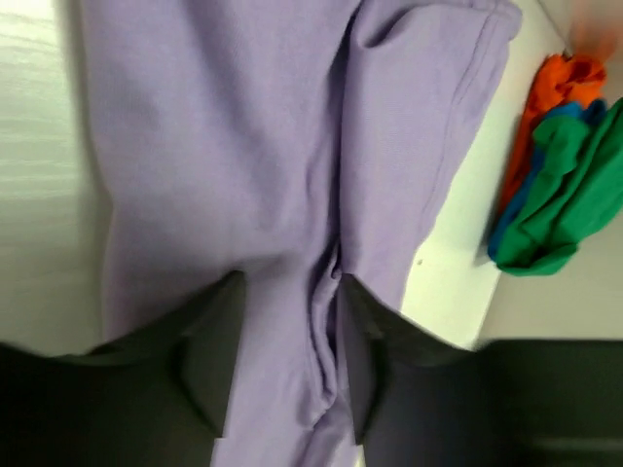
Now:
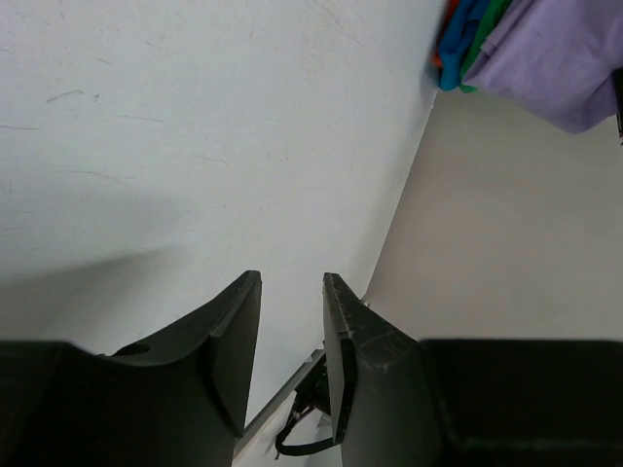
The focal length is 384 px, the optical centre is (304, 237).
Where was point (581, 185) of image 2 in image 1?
out of view
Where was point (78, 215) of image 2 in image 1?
out of view
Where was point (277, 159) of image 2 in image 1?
out of view
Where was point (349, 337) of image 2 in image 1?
on the gripper
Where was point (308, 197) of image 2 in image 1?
out of view
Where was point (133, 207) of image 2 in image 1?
out of view
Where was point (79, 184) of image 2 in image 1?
out of view
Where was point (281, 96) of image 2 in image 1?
out of view
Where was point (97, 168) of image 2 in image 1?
out of view
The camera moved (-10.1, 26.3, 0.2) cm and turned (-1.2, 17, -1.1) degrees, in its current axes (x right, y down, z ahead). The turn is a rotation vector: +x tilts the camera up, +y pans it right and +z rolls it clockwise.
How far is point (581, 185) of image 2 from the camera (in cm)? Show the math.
In image 1: out of view, so can't triangulate
Depth ≈ 63.6 cm
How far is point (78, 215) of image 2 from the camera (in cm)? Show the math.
In image 1: out of view, so can't triangulate
Depth ≈ 12.7 cm
